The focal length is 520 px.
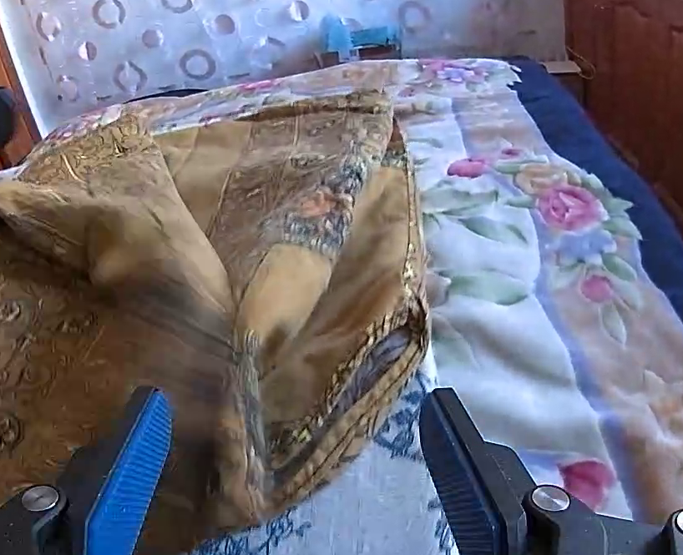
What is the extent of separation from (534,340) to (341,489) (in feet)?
1.45

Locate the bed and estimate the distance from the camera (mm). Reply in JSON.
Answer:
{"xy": [591, 298], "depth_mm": 577}

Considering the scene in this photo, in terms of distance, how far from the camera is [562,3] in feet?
5.72

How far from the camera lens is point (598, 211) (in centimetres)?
70.6

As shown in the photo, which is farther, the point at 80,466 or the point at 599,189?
the point at 599,189

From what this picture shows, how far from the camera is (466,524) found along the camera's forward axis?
0.270 ft

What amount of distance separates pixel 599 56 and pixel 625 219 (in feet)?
4.12

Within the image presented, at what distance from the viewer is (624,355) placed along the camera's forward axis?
0.50 m

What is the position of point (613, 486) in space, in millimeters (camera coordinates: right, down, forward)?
(252, 190, 397)

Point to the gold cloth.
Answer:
(149, 298)

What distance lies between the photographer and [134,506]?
3.29 inches

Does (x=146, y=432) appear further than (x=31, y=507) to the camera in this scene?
Yes

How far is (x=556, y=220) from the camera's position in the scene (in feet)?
2.30

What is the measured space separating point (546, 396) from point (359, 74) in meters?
1.03

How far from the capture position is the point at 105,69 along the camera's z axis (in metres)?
1.95

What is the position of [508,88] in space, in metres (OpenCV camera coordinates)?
(0.411, -0.451, 1.142)

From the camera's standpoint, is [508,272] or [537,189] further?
[537,189]

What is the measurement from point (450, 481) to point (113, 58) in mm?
2288

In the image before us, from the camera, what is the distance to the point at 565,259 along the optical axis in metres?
0.64
